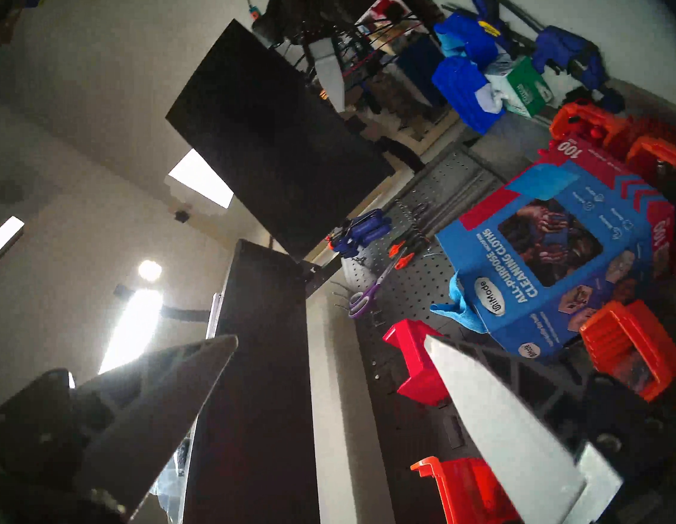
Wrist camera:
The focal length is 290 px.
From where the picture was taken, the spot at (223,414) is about 21.6 in away.
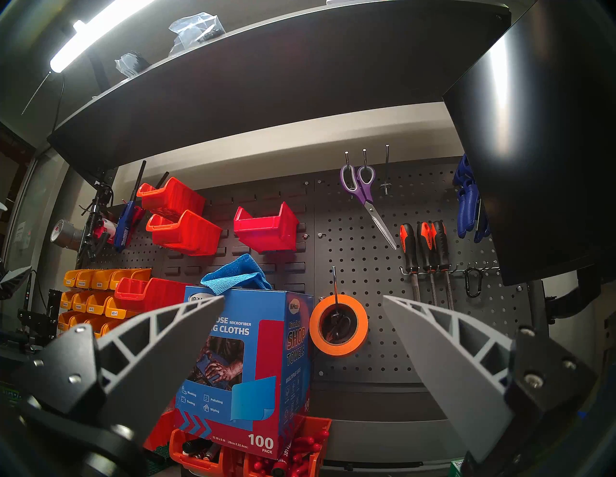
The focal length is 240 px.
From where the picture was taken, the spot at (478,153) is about 12.9 in away.
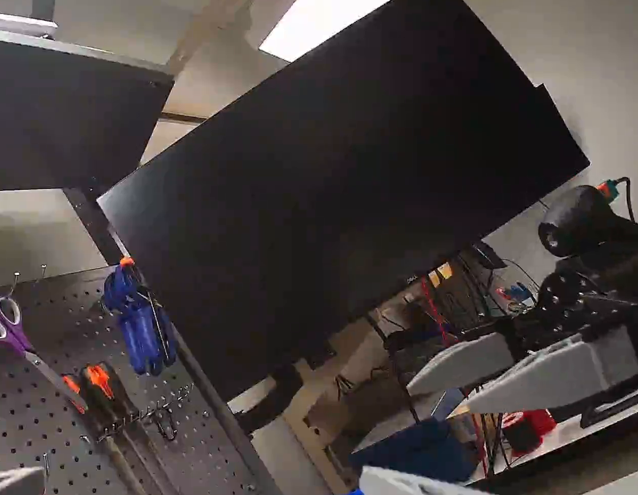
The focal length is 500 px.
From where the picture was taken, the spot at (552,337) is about 13.0 in away.
